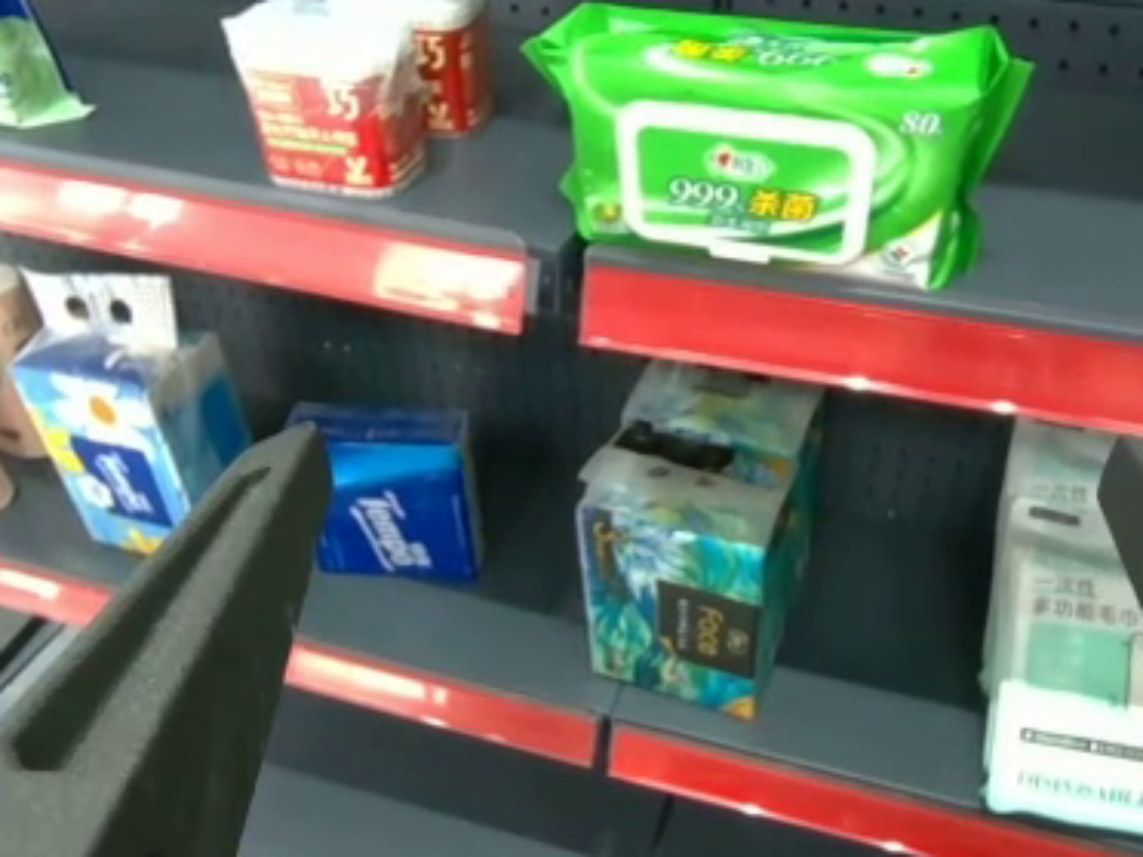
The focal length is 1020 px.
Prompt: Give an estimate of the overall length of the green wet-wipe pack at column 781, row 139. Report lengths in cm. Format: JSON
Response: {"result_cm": 17.9}

